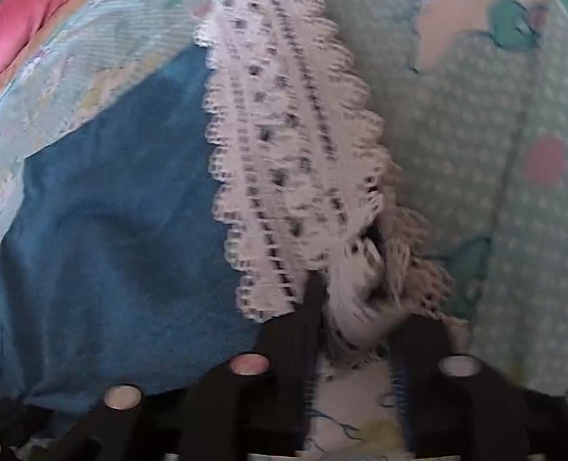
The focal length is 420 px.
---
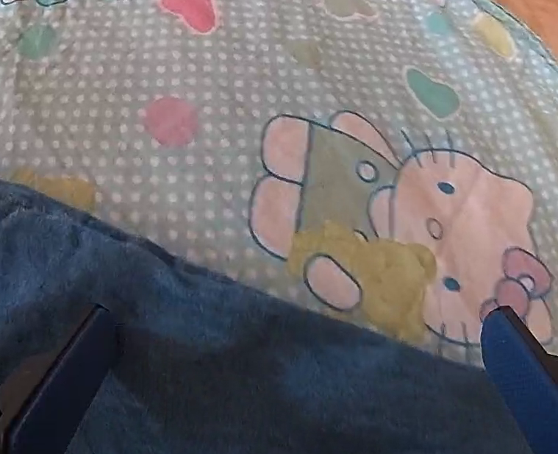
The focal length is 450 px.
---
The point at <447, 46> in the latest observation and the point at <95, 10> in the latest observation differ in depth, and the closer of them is the point at <95, 10> in the latest observation.
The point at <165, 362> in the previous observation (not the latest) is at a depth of 17.8 cm.
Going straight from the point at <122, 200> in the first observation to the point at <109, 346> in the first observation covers 8.1 cm.
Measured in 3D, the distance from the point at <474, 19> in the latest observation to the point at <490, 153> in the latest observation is 9.4 cm.
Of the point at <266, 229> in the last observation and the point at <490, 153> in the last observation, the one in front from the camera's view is the point at <266, 229> in the last observation.
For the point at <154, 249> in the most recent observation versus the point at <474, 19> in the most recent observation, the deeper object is the point at <474, 19> in the most recent observation.
